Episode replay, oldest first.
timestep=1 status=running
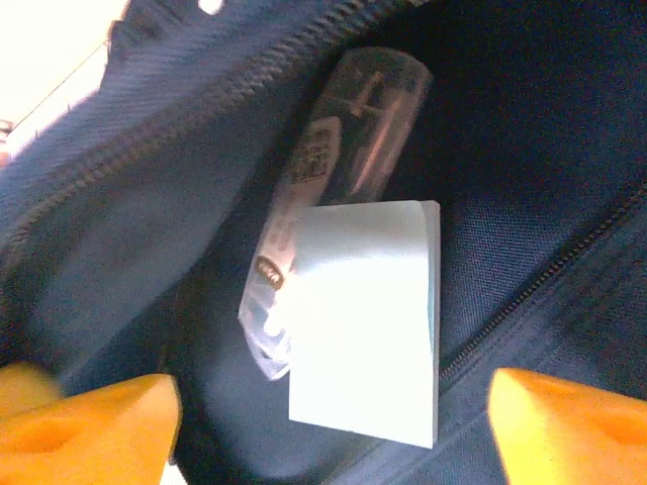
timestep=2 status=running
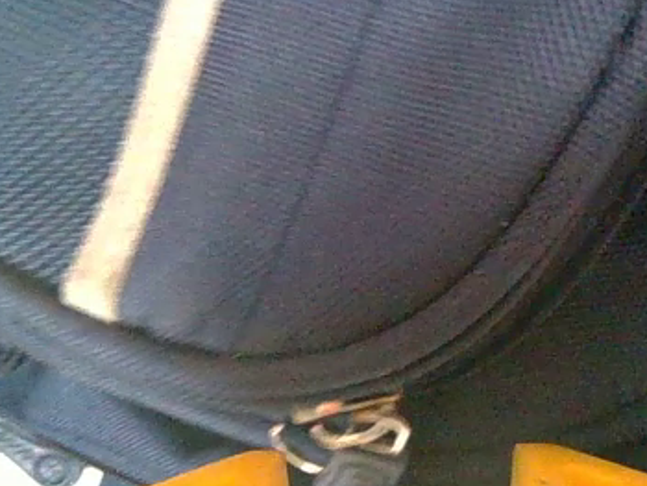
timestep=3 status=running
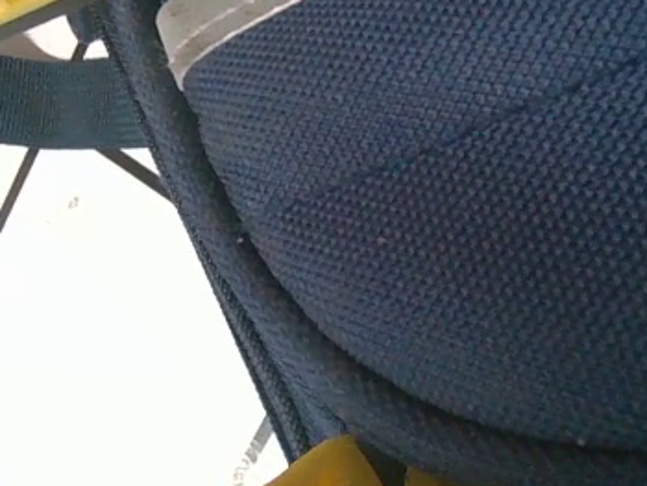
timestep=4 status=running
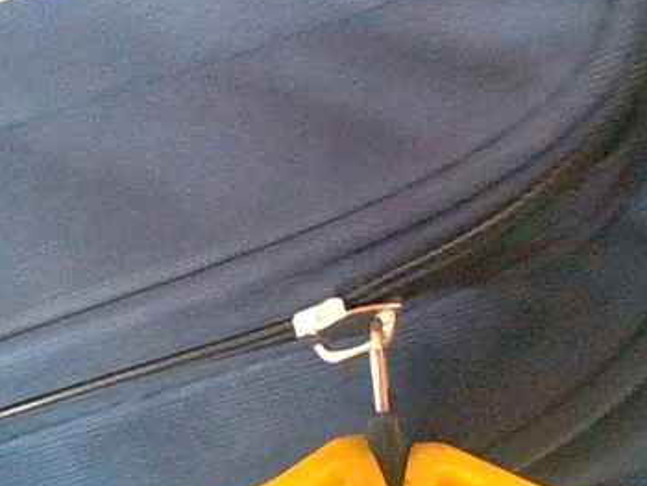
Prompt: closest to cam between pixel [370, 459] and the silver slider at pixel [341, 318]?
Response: Pixel [370, 459].

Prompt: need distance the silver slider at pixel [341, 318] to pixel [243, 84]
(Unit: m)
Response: 0.041 m.

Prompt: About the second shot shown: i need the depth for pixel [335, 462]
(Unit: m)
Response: 0.104 m.

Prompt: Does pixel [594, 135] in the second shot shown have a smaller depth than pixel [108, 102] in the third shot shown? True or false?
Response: True.

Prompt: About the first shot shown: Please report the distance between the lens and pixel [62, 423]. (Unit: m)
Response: 0.071 m.

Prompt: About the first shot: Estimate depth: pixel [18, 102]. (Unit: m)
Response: 0.579 m.

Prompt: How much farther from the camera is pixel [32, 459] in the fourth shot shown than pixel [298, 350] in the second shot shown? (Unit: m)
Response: 0.027 m.

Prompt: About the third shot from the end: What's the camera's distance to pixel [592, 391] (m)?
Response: 0.101 m.

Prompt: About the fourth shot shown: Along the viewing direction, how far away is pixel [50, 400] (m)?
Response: 0.121 m.

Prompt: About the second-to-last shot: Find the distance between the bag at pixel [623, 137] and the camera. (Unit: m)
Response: 0.063 m.

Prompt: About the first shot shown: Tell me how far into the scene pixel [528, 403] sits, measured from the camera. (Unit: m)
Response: 0.077 m.

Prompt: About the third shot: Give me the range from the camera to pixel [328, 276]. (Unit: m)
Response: 0.079 m.

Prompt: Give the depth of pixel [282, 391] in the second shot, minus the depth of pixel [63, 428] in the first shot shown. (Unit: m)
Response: 0.024 m.

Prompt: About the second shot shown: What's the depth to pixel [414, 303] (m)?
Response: 0.091 m.

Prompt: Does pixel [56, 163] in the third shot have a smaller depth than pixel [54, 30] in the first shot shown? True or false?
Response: True.

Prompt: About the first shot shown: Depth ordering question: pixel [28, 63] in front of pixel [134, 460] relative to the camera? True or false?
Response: False.

